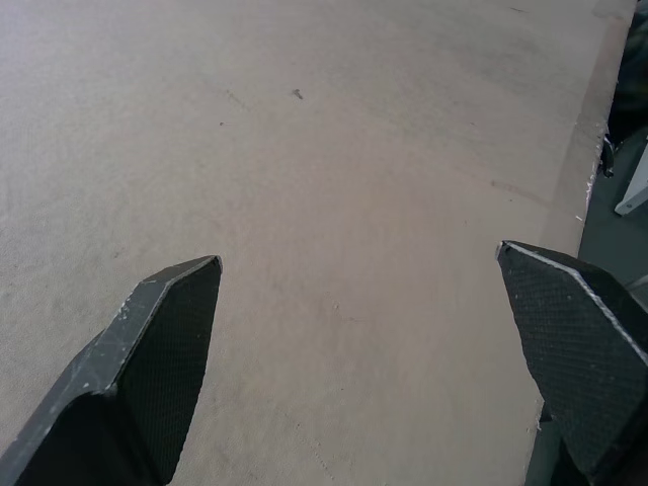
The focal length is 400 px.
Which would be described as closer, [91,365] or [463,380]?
[91,365]

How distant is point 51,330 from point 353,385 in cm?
9.6

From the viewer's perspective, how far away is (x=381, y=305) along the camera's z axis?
0.498ft

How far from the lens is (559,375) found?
7.6 cm

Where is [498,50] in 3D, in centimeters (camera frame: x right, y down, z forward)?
(13.3, -14.9, 30.2)

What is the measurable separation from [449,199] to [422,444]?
113 millimetres

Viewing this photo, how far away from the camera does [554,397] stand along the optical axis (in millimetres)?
77

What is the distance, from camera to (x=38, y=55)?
18.9 centimetres

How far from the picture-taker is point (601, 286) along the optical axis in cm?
7.0

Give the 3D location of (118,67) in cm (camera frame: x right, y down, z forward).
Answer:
(-10.2, -8.8, 19.6)

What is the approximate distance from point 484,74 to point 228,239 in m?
0.224

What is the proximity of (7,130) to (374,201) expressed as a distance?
15.5 centimetres

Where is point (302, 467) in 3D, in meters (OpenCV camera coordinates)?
(-0.006, 0.065, 0.115)

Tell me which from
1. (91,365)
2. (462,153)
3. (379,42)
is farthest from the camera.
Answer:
(379,42)

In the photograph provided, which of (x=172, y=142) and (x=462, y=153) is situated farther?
(x=462, y=153)

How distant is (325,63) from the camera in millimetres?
241

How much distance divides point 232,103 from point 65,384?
16.9 centimetres

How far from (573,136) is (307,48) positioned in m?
0.179

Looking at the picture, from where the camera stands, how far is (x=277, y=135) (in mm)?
194

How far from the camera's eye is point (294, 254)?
0.514 feet

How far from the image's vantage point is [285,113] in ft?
0.672

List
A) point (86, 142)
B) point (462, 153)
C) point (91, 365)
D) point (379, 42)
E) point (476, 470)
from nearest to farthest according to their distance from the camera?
1. point (91, 365)
2. point (476, 470)
3. point (86, 142)
4. point (462, 153)
5. point (379, 42)

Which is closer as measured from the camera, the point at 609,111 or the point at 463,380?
the point at 463,380
